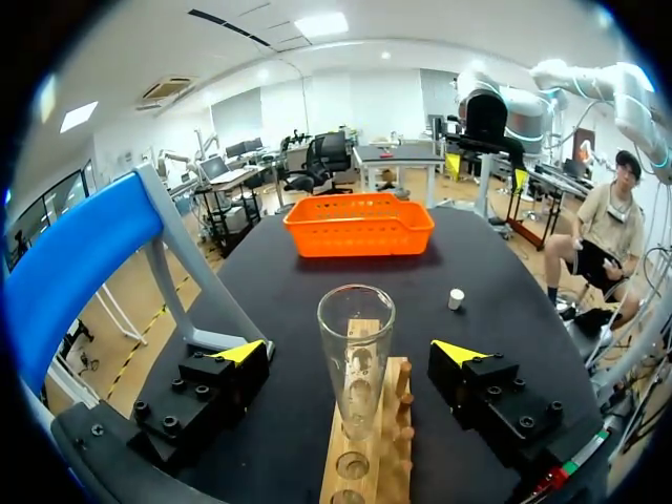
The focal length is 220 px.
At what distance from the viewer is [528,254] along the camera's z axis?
5.363 feet

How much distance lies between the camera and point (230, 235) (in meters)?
2.251

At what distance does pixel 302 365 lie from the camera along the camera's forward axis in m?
0.260

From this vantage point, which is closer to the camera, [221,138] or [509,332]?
[509,332]

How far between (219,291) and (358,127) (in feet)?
16.629

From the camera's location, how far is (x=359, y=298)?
4.00 inches

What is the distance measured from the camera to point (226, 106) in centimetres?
406.3

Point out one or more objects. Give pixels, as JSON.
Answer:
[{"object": "upright test tube", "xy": [356, 348]}]

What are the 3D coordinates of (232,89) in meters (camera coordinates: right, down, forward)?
(-2.641, -4.019, 3.474)

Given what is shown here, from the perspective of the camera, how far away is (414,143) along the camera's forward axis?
4296 millimetres

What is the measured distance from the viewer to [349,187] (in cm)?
352.6

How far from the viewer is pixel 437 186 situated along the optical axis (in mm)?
3393

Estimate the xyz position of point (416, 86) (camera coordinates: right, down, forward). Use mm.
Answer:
(1550, -3923, 3621)

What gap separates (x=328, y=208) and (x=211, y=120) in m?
6.500

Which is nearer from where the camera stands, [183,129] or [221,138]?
[183,129]

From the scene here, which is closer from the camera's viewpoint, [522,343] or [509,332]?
[522,343]

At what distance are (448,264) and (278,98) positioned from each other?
18.316 ft

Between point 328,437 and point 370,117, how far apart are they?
5223mm
